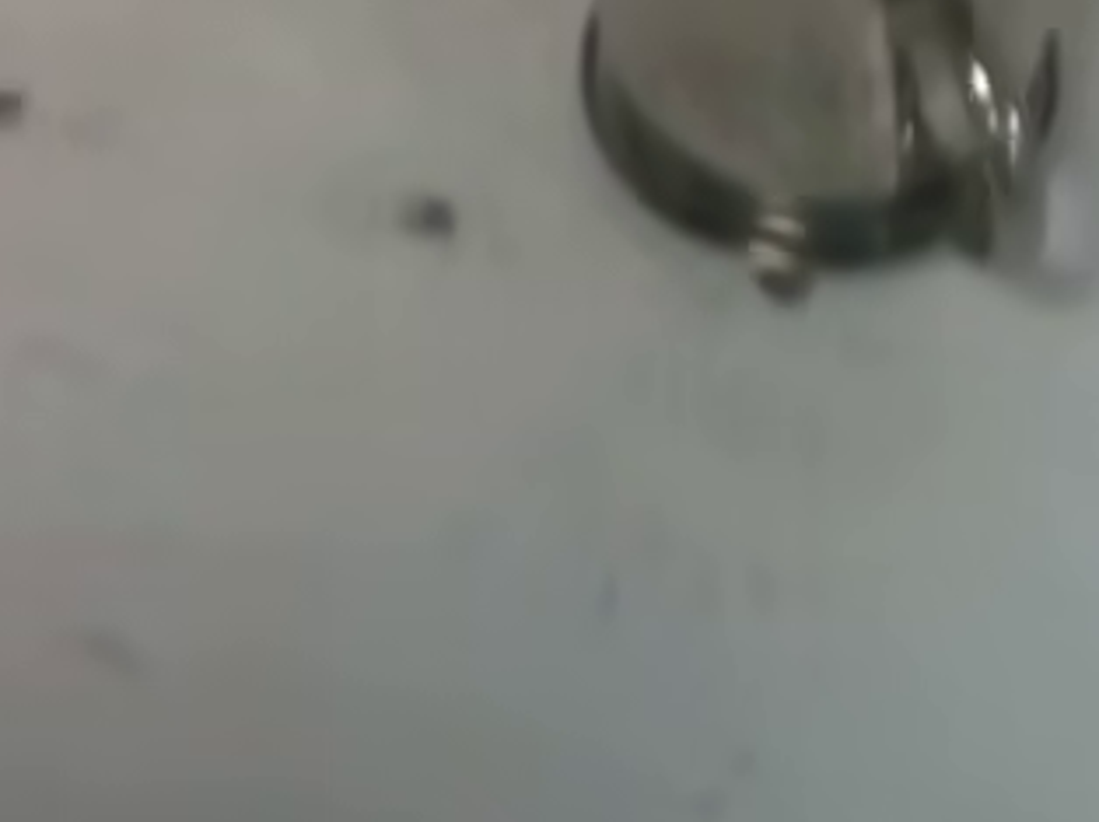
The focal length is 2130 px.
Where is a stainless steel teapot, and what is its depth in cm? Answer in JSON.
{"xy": [817, 78], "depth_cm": 36.6}
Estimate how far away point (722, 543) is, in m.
0.390
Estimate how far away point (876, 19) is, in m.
0.352
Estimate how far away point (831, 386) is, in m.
0.403
